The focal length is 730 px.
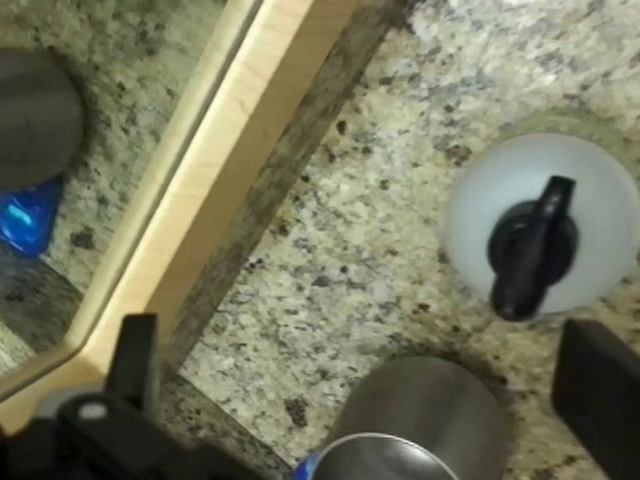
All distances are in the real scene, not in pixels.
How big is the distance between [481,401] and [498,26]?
0.19m

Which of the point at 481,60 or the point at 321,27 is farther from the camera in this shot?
the point at 481,60

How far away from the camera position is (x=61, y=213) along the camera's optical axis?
19.92 inches

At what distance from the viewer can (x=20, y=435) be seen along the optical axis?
0.11 m

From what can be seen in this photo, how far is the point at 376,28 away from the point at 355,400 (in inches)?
7.40

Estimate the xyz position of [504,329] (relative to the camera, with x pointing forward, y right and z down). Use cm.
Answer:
(41.6, 10.0, 5.0)

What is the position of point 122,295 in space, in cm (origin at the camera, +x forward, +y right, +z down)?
(32.5, -9.0, 2.6)

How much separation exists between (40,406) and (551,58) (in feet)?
0.95

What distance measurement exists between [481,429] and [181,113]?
0.21 m

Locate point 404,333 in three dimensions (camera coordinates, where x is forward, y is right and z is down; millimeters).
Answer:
(436, 49, 55)

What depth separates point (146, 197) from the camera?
308mm

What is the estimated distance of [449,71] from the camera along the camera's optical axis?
15.42 inches

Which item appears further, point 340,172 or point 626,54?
point 340,172

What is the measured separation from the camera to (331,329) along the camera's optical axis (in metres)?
0.45

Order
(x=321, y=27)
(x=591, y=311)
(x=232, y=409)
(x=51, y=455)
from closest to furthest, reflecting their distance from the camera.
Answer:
(x=51, y=455) < (x=321, y=27) < (x=591, y=311) < (x=232, y=409)

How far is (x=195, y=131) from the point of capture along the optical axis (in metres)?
0.29

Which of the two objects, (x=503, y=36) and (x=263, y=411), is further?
(x=263, y=411)

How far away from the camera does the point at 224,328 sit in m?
0.48

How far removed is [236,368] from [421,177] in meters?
0.18

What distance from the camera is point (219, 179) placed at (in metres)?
0.30

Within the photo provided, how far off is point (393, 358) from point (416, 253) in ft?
0.22

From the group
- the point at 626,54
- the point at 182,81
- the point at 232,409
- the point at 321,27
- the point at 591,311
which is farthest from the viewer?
the point at 232,409

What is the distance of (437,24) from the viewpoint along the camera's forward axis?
0.39 metres
